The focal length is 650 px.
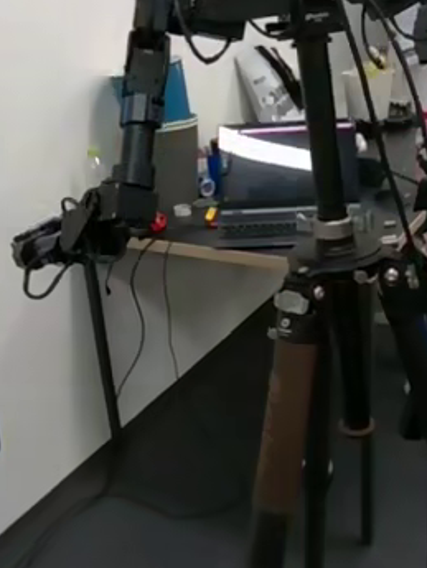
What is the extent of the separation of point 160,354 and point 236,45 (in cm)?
111.7

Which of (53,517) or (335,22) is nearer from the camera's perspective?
(335,22)

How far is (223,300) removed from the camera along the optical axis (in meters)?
2.41

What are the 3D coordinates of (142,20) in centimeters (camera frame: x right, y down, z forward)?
(-6.5, -24.4, 58.3)

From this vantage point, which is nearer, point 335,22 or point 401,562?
point 335,22

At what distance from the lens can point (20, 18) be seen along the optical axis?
1.45 meters

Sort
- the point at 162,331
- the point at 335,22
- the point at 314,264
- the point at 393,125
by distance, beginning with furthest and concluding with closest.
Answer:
the point at 393,125 > the point at 162,331 > the point at 314,264 > the point at 335,22

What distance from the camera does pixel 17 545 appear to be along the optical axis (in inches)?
64.46

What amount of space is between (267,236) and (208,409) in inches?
31.40

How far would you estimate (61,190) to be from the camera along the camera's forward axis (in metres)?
1.65

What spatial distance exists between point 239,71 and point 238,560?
1600 mm

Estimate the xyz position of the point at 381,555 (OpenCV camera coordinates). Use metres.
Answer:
(0.392, 0.631, 1.541)

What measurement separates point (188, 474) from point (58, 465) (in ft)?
1.15

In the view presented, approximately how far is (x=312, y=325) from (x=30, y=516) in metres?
1.33

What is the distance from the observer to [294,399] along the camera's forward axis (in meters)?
0.66

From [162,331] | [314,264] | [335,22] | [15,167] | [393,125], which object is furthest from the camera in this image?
[393,125]

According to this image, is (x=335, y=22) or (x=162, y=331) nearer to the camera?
(x=335, y=22)

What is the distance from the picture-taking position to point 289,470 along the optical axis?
2.111ft

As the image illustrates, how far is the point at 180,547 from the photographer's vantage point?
1588 mm

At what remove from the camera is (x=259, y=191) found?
5.428ft

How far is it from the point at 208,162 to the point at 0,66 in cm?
66.5

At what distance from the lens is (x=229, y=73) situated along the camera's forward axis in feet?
7.36

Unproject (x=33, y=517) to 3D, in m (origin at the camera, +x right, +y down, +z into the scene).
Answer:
(-0.458, 0.595, 1.720)
